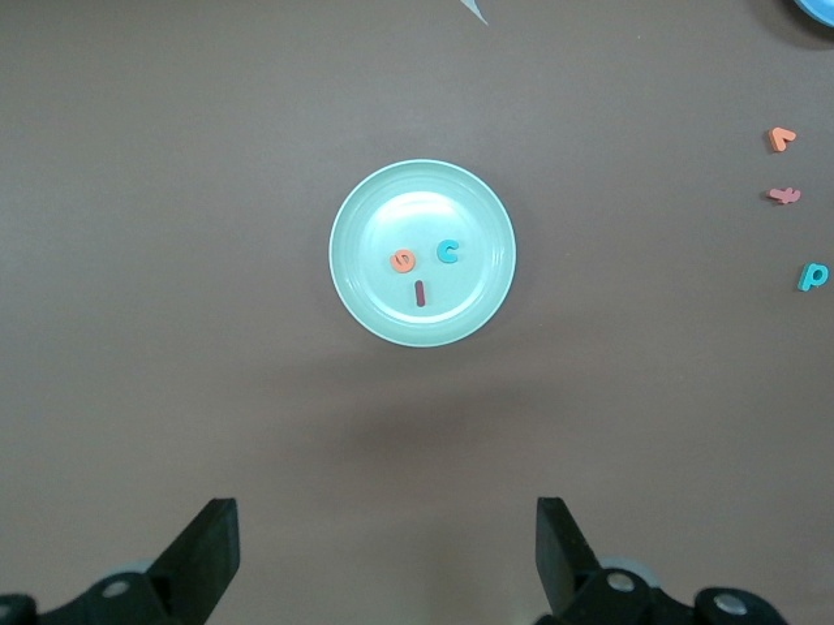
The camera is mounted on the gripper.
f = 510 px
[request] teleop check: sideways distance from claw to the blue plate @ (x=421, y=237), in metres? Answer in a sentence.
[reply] The left/right displacement of the blue plate @ (x=421, y=237) relative to the tool tip is 0.010 metres right.
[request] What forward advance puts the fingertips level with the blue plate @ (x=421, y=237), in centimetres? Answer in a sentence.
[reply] The remaining forward travel before the fingers are even with the blue plate @ (x=421, y=237) is 39.7 centimetres.
